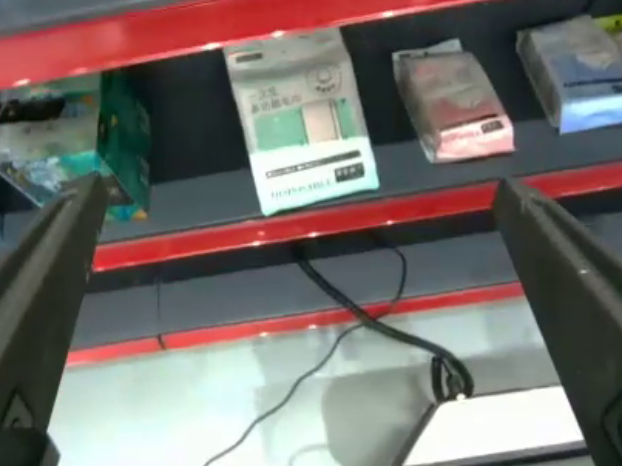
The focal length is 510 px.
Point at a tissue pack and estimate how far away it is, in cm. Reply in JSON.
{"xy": [585, 85], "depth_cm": 72.2}
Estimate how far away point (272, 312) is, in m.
1.02
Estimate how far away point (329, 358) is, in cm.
107.6
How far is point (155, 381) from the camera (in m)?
1.07
